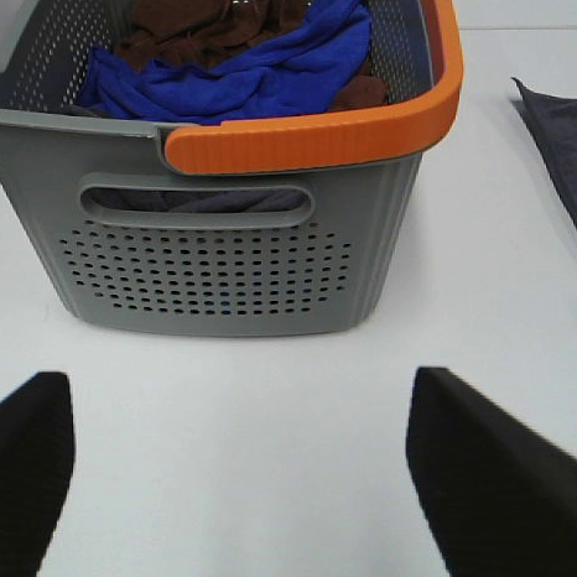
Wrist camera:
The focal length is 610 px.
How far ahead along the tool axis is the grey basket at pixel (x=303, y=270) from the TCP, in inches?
9.0
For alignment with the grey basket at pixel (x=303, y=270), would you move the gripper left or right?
right
